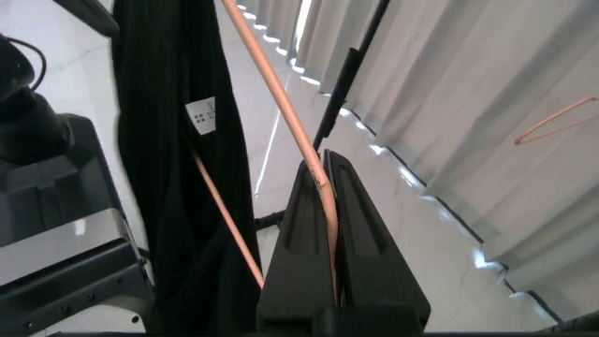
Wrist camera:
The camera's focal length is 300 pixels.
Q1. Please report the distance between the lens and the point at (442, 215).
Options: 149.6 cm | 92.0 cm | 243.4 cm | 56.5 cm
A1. 149.6 cm

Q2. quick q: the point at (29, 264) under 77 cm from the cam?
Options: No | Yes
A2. Yes

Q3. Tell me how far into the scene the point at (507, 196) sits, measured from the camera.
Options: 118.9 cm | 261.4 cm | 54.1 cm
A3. 118.9 cm

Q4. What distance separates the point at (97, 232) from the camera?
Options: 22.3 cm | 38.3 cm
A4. 38.3 cm

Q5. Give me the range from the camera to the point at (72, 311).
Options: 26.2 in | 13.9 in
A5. 13.9 in

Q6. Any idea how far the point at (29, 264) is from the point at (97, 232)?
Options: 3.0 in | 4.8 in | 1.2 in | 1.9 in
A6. 3.0 in

